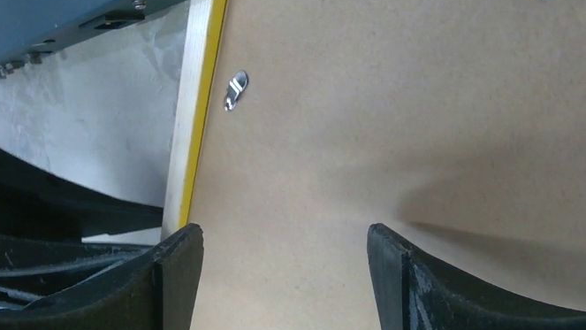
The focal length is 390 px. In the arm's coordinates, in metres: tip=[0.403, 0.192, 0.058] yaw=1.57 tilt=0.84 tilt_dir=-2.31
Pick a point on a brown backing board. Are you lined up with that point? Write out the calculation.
Brown backing board: at (442, 116)
Where the gripper would land if it went straight down: (338, 201)
Error right in the picture ~ 0.040 m
Error up in the picture ~ 0.043 m
Picture right, in the arm's axes = (cos(yaw), sin(yaw)) = (cos(1.57), sin(1.57)) = (0.001, 1.000)
Picture up, in the arm's axes = (-sin(yaw), cos(yaw)) = (-1.000, 0.001)
Move = error right * picture right + error up * picture up = 0.040 * (0.001, 1.000) + 0.043 * (-1.000, 0.001) = (-0.043, 0.040) m
Target = tip + move = (0.403, 0.192) + (-0.043, 0.040) = (0.360, 0.232) m
Distance to move = sqrt((-0.043)**2 + 0.040**2) = 0.059 m
Lined up (within 0.02 m)? 0.059 >= 0.02, so no
